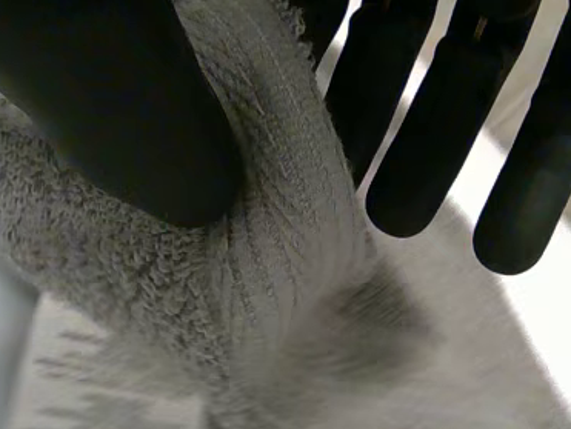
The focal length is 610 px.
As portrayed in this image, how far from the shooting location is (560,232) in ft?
1.764

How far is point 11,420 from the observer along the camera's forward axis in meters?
0.139

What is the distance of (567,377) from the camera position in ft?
1.059

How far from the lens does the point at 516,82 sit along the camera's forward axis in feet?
1.982

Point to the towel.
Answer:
(283, 243)

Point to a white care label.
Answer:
[99,414]
